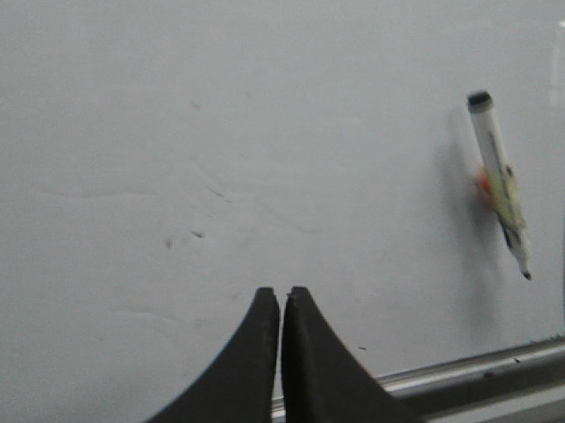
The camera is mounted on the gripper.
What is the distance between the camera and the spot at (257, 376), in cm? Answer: 7.4 centimeters or so.
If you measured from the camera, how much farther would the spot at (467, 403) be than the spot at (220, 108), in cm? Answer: 12.1 centimeters more distance.
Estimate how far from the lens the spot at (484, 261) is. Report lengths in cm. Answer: Looks like 32.9 centimeters.
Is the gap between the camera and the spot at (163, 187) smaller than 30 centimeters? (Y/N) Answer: Y.
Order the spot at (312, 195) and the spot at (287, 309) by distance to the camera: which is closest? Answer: The spot at (287, 309) is nearer the lens.
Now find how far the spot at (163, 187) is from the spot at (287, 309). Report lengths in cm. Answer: They're about 16.6 centimeters apart.
